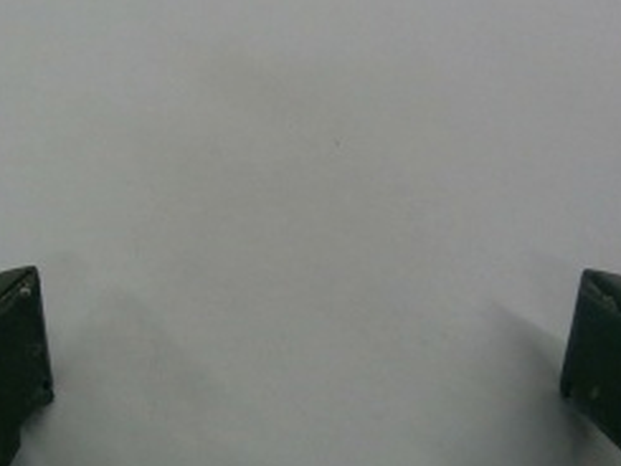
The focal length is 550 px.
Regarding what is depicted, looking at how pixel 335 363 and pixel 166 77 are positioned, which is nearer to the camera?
pixel 335 363

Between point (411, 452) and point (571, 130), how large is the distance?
0.283ft

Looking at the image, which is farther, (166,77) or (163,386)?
(166,77)

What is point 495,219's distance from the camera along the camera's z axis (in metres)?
0.122

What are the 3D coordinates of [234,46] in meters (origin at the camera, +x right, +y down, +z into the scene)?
(-0.019, -0.047, 0.139)

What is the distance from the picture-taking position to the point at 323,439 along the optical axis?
95 millimetres

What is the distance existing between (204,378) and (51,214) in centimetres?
4.8

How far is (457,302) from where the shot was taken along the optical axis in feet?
0.363

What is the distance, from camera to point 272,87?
13.4 cm

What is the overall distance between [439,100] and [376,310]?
0.058 m

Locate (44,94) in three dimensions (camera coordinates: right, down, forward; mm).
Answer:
(-63, -33, 126)

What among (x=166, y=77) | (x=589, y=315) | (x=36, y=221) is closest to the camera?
(x=589, y=315)

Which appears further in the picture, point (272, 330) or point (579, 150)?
point (579, 150)

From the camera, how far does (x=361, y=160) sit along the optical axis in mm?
125

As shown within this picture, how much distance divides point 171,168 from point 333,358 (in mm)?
54

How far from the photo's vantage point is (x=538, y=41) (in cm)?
15.1

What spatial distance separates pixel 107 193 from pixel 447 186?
0.074 metres

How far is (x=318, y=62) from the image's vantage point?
0.139 meters

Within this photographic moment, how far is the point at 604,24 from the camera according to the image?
157 millimetres

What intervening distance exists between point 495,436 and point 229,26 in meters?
0.113

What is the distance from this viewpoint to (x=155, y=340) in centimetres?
10.0

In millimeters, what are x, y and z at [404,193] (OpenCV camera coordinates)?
(20, -8, 122)

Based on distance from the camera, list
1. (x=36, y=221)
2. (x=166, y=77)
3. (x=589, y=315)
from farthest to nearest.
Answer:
(x=166, y=77) > (x=36, y=221) > (x=589, y=315)
